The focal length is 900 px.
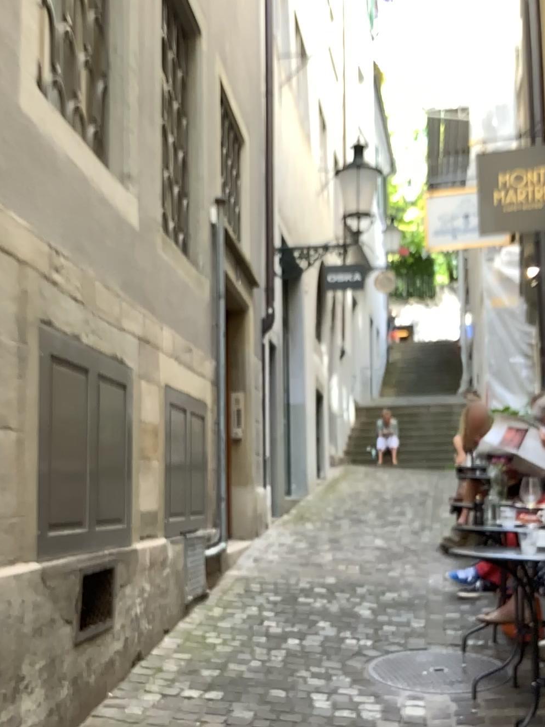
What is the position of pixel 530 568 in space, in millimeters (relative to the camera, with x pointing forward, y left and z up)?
(3972, -1142, -909)

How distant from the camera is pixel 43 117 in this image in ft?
11.5

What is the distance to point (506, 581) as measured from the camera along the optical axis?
4.30 m

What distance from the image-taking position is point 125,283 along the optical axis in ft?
14.5

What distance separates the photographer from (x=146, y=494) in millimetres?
4610

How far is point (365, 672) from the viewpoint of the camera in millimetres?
4170

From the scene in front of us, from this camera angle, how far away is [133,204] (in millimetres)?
4592

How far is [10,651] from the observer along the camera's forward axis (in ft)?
9.31

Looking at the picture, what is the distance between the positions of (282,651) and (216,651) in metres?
0.34

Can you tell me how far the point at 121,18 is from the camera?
4625mm

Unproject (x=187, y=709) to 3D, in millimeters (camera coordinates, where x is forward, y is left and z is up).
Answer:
(3642, 352, -1436)

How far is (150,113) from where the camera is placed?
15.6 feet

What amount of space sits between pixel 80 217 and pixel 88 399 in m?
0.77

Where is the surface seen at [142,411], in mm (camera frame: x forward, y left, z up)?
(4562, 667, -246)
